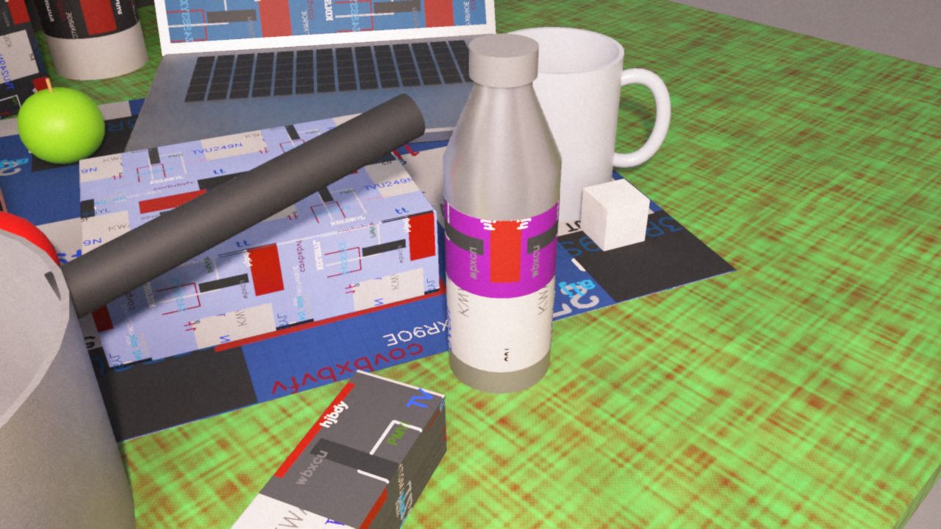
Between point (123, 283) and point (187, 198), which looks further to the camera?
point (187, 198)

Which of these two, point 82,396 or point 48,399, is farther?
point 82,396

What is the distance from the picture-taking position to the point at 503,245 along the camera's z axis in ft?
1.236

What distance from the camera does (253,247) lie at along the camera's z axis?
44.0cm

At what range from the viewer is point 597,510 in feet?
1.201

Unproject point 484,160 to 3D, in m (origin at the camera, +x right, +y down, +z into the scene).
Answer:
(0.006, -0.045, 0.359)

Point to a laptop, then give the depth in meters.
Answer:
(306,64), 0.787 meters

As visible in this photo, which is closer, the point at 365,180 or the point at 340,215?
the point at 340,215

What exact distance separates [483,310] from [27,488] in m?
0.206

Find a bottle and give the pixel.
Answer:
(501, 222)

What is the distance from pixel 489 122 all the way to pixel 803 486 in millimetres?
218

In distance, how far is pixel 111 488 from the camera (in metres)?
0.328

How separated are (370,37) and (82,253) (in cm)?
47.5

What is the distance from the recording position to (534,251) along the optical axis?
38.3cm

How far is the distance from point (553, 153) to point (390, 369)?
153mm

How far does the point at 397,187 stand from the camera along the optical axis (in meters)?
0.493

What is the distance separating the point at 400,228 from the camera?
0.467 m

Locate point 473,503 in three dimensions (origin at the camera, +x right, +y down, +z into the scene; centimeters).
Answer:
(0.1, 10.7, 37.0)

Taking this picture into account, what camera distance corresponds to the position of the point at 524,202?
36.6 cm
